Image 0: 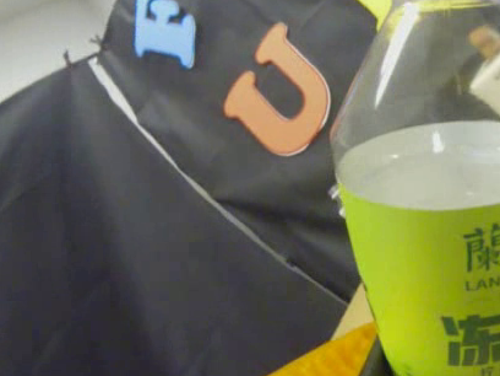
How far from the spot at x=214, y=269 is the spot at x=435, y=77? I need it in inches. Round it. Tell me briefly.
They're about 43 inches apart.

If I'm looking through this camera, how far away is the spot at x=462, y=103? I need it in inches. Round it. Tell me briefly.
It's about 3 inches away.

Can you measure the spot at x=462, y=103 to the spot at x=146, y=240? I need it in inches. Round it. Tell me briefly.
It comes to 45 inches.

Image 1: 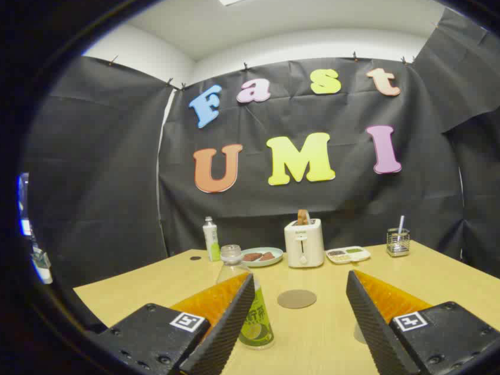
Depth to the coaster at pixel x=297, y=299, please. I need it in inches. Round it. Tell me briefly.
Somewhere near 14 inches.

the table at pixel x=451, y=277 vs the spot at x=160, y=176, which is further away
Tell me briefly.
Probably the spot at x=160, y=176.

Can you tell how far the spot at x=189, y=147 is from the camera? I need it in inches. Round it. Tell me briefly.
Depth: 46 inches.

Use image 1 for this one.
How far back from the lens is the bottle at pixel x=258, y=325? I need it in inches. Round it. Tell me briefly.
Somewhere near 7 inches.

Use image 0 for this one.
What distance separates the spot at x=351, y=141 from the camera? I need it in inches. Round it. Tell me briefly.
Looks like 3 inches.

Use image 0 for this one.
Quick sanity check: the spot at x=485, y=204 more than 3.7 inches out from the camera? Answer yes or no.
no

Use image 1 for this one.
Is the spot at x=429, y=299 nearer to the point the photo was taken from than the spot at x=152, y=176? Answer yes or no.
yes

